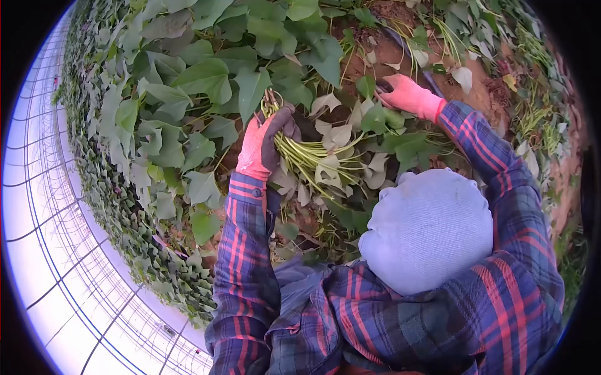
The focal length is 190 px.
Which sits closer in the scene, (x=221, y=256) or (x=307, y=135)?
(x=221, y=256)

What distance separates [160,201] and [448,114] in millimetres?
725

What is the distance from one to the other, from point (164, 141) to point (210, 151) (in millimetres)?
98

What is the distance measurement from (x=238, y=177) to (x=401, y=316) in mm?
288

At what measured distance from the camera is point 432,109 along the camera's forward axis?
0.26 meters

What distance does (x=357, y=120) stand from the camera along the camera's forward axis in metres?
0.33

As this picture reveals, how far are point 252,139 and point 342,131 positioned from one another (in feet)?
0.56

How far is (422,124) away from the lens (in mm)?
342

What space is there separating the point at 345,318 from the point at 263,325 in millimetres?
149

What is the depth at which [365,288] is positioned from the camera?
0.17 m

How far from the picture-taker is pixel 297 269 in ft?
1.83

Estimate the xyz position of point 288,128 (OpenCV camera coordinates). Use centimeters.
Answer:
(-1.9, -10.3, 29.0)

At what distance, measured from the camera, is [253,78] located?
27.5 centimetres

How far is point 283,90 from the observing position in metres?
0.31

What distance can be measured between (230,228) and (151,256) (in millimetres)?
1171

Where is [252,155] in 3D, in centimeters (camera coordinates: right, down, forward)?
(-7.4, -6.0, 28.6)

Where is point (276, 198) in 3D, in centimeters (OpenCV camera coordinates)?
(-5.0, 0.9, 39.9)

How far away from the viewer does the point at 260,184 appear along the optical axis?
0.31 metres

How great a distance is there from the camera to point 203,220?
43.3 centimetres
